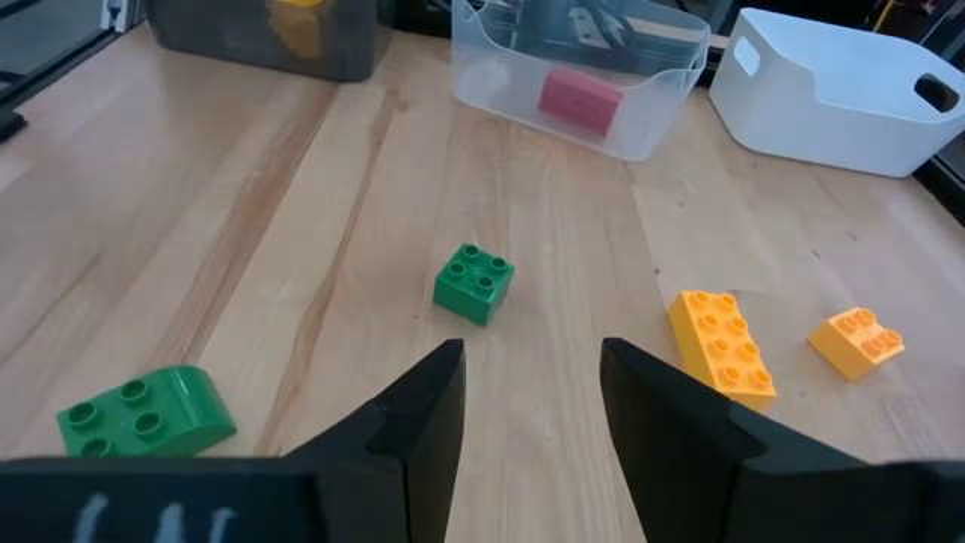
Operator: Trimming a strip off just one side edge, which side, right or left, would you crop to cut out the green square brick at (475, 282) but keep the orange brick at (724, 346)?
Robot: left
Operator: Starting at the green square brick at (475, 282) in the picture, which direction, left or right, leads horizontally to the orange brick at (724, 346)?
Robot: right
